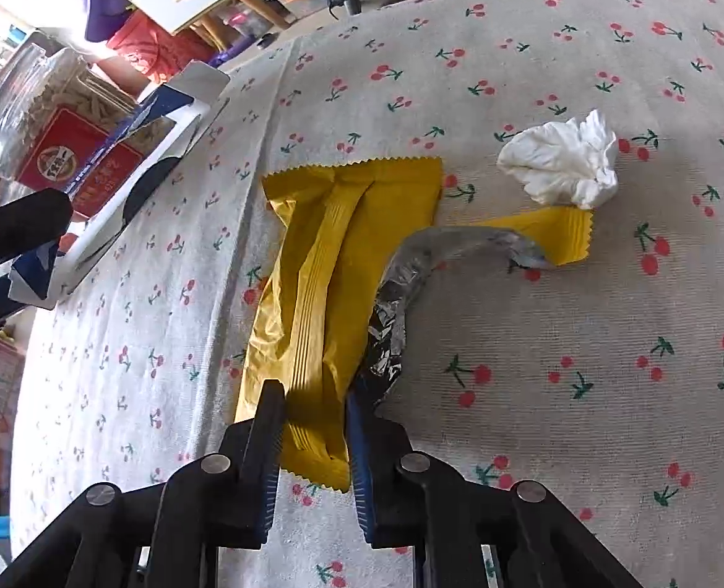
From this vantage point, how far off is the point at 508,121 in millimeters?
133 mm
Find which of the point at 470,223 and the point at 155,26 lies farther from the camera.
the point at 155,26
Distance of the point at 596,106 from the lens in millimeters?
117 mm
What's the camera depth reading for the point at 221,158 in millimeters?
205 mm
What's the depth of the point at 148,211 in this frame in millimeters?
232 mm
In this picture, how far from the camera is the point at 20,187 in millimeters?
208 mm
